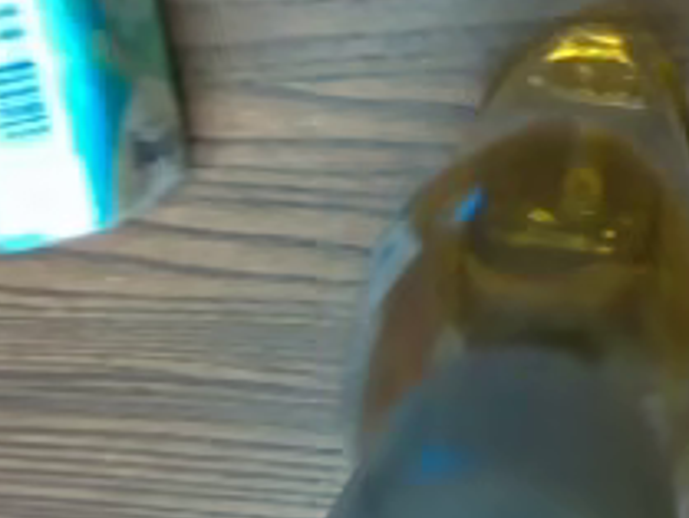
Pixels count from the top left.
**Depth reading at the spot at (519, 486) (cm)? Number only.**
8.2

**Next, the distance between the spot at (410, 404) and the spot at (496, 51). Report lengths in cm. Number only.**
15.1

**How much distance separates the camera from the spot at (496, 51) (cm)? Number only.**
22.9

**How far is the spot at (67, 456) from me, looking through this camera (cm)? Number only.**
29.1

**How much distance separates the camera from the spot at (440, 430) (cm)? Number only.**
8.7

